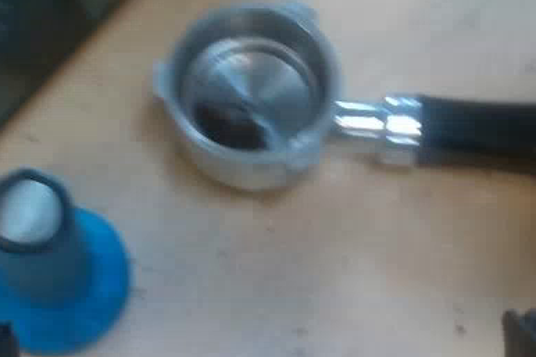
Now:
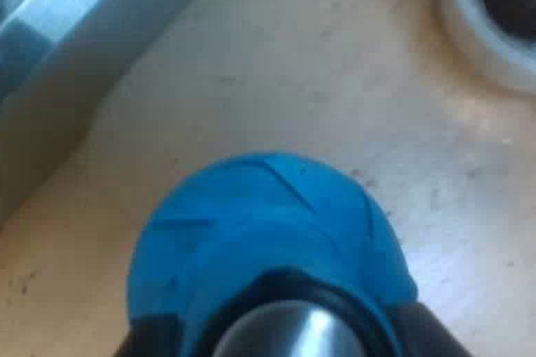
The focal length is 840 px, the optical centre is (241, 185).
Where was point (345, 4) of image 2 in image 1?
[113, 147]
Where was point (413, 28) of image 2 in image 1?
[164, 158]
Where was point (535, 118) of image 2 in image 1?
[260, 211]
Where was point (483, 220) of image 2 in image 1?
[233, 287]
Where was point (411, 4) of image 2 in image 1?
[162, 143]
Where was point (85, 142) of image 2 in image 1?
out of view
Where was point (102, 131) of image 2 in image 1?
out of view
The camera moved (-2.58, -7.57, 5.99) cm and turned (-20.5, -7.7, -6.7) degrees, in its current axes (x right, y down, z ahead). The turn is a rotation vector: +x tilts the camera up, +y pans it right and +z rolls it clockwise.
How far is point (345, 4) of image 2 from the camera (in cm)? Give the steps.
In image 1: (113, 147)
Lens distortion: small
Corrected for the turn = (113, 147) rotated by (20.5, 7.7, 6.7) degrees = (246, -180)
Disparity in y = -180 - 4 = -184 px
Pixels from centre = -180 - 185 = -365 px
Depth = (focal length × move down - pixels from centre × move ahead) / disparity = (840 × (-7.57) - (-365) × 5.99) / (-184) = (-6358.8 - (-2186.35)) / (-184) = -4172.45 / (-184) = 22.7 cm
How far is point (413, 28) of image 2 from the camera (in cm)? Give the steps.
In image 1: (164, 158)
Lens distortion: small
Corrected for the turn = (164, 158) rotated by (20.5, 7.7, 6.7) degrees = (299, -162)
Disparity in y = -162 - 28 = -190 px
Pixels from centre = -162 - 185 = -347 px
Depth = (focal length × move down - pixels from centre × move ahead) / disparity = (840 × (-7.57) - (-347) × 5.99) / (-190) = (-6358.8 - (-2078.53)) / (-190) = -4280.27 / (-190) = 22.5 cm
